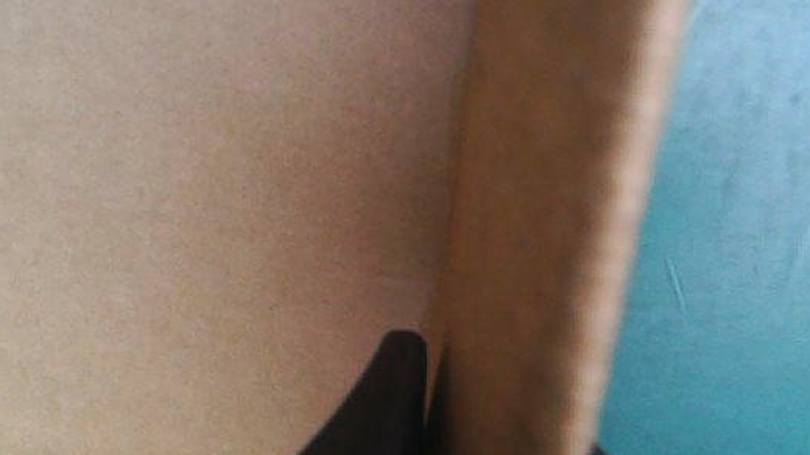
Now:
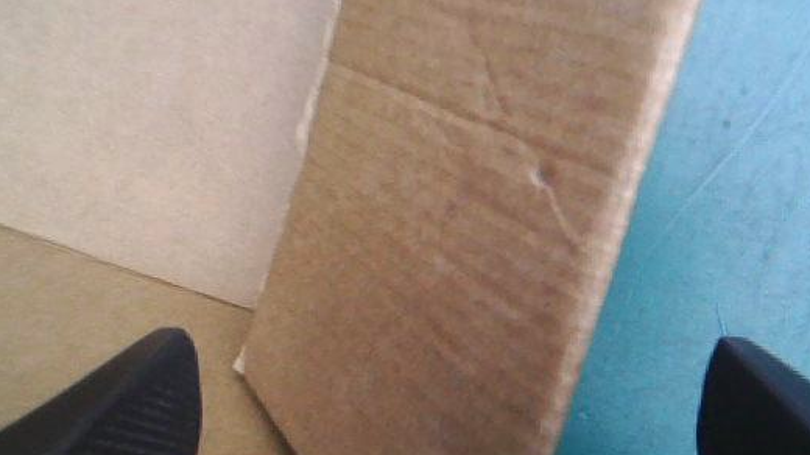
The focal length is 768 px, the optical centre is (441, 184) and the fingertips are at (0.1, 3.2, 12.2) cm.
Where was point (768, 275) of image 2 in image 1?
[732, 209]
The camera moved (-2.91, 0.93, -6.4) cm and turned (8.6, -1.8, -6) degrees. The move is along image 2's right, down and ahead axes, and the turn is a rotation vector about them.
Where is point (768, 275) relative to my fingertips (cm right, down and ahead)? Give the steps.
Match in image 1: (732, 209)
Lens distortion: small
Corrected for the turn = (732, 209) rotated by (-8.6, 1.8, 6) degrees = (755, 360)
Shift in y = 360 - 275 = 85 px
Pixels from centre = 360 - 184 = 176 px
Depth = (focal length × move down - pixels from centre × move ahead) / shift = (768 × 0.93 - 176 × (-6.4)) / 85 = (714.24 - (-1126.4)) / 85 = 1840.64 / 85 = 21.7 cm
Right of the camera = (x - centre x) × depth / focal length = (768 - 441) × 21.7 / 768 = 9.2 cm
Down from the camera = (y - centre y) × depth / focal length = (275 - 184) × 21.7 / 768 = 2.6 cm
Offset = (right, down, depth) - fingertips = (9.2, 2.6, 21.7) - (0.1, 3.2, 12.2) = (9.1, -0.6, 9.5) cm
If I closed now, would that point be between the fingertips? no
